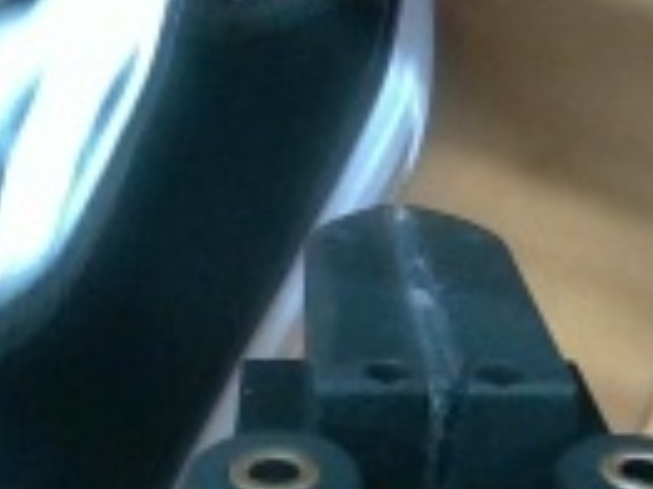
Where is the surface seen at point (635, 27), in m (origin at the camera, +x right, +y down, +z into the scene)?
(0.079, -0.056, 0.283)

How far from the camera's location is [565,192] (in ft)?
0.782

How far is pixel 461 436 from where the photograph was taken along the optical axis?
8.0 cm

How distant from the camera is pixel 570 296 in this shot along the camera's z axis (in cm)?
21.6

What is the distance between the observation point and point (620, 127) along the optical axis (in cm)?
25.4

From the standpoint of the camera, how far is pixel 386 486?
0.080 meters

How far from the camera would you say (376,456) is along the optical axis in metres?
0.080

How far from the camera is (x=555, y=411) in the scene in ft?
0.261

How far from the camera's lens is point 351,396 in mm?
79

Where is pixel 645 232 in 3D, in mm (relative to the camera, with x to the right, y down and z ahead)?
(67, -3, 230)

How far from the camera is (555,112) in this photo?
10.14 inches
